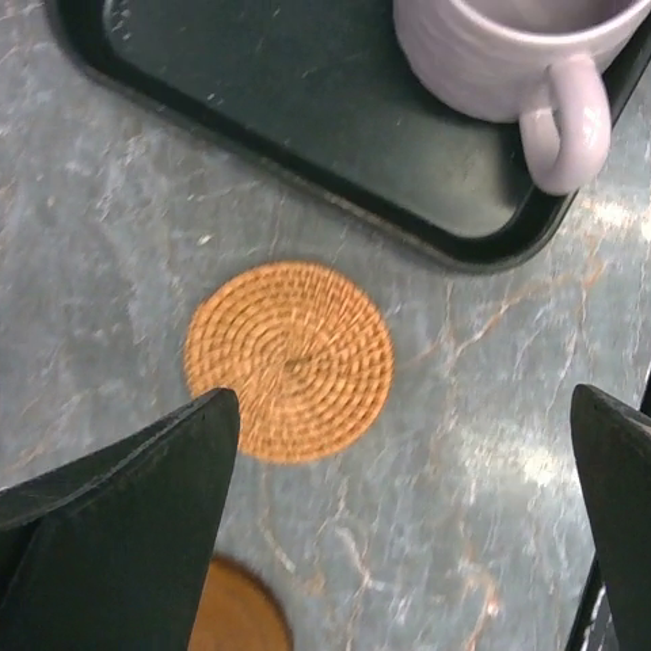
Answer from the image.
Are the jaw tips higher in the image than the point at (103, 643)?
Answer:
yes
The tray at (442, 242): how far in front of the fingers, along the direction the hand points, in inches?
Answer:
4.7
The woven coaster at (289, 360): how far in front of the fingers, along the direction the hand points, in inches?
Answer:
3.3
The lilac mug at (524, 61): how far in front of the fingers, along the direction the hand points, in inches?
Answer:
4.5
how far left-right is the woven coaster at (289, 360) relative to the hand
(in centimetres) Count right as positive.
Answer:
-5.4
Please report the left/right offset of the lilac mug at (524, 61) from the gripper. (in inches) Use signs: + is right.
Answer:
1.6
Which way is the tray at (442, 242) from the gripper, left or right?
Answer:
right
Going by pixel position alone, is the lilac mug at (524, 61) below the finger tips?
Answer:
no
